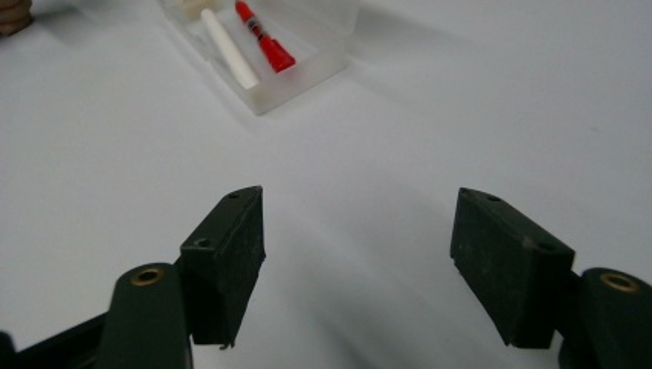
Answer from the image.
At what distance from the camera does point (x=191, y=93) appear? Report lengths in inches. 9.2
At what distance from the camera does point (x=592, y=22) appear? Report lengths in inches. 8.1
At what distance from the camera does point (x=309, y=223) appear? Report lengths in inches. 5.9
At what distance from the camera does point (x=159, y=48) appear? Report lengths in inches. 11.3
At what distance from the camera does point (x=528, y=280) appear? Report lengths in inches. 2.6
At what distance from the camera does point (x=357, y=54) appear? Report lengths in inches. 9.0
